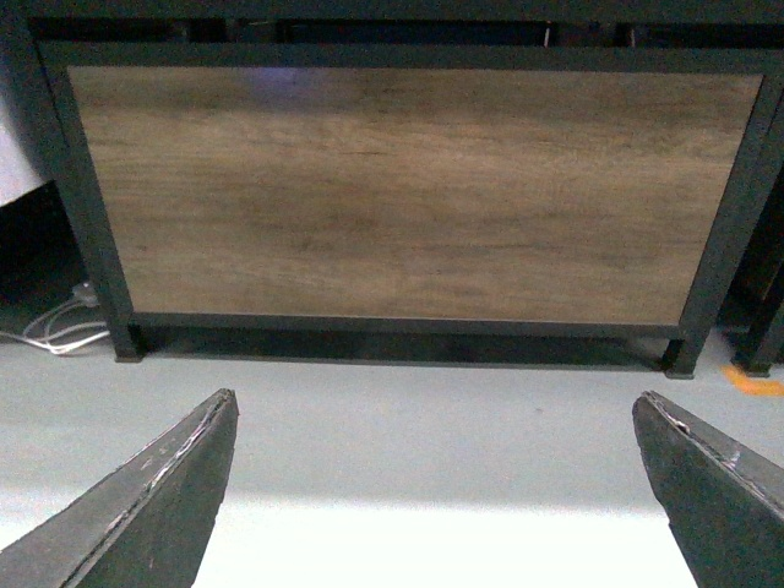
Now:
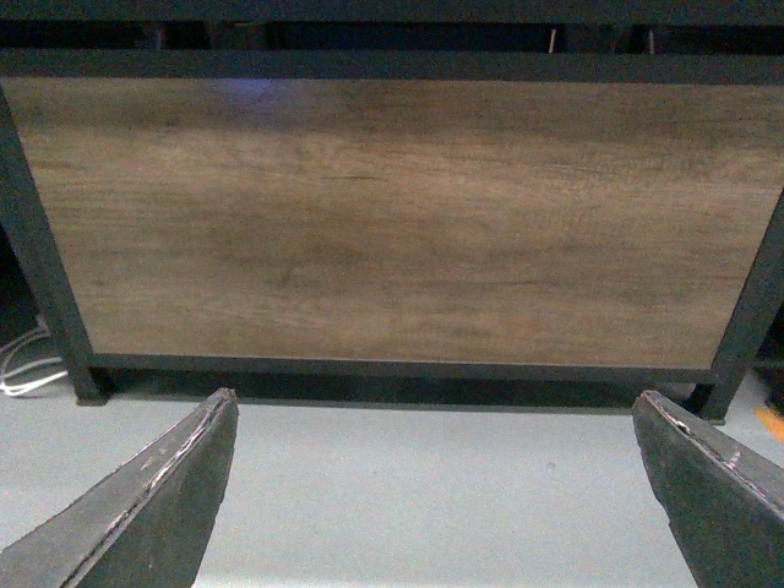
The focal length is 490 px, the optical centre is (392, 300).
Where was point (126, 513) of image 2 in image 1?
on the gripper
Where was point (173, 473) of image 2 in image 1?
on the gripper
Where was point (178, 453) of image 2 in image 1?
on the gripper
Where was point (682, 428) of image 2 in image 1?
on the gripper
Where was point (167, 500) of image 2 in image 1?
on the gripper
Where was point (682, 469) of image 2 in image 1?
on the gripper
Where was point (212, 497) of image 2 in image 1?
on the gripper
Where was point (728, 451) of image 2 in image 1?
on the gripper
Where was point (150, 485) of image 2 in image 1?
on the gripper
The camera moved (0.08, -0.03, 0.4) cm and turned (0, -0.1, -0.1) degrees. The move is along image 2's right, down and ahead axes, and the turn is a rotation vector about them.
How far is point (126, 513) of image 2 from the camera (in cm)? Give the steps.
Match in image 1: it moves with the camera, so can't triangulate
Estimated depth ≈ 6.7 cm
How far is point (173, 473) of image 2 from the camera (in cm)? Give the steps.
Match in image 1: it moves with the camera, so can't triangulate
Estimated depth ≈ 7.5 cm
